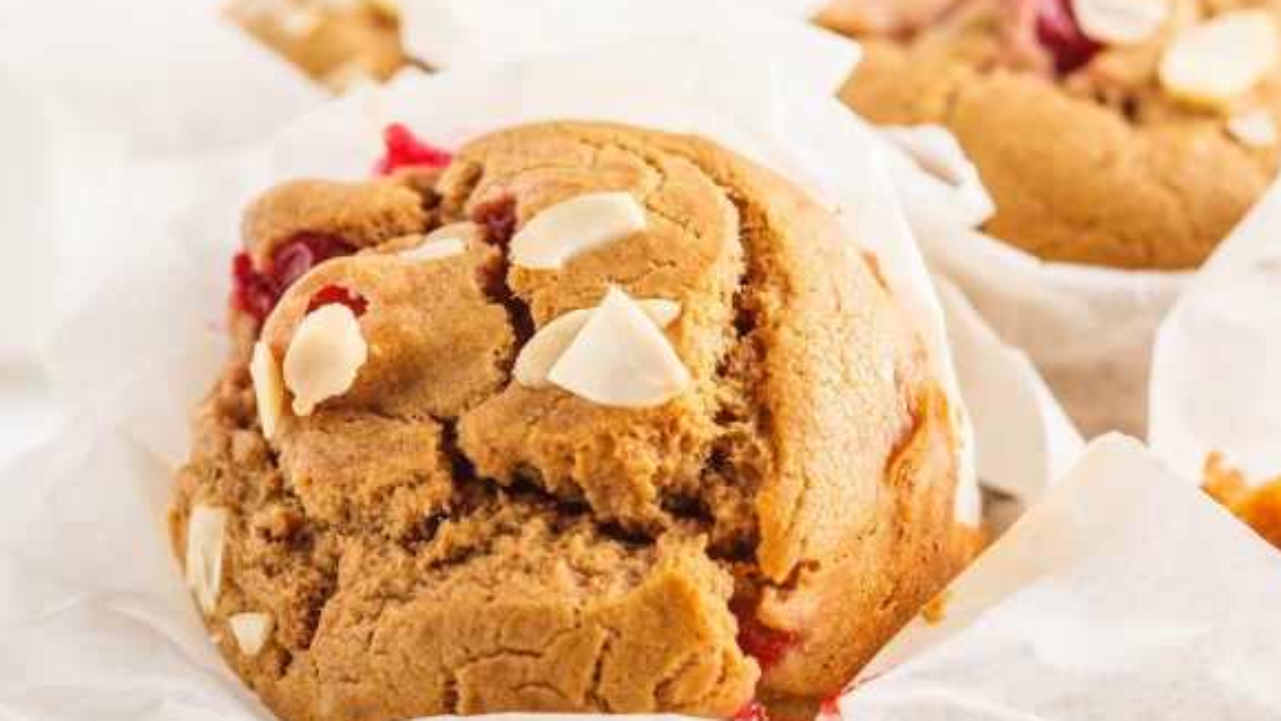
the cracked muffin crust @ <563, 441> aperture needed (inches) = 2.8
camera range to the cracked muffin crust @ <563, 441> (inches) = 15.5
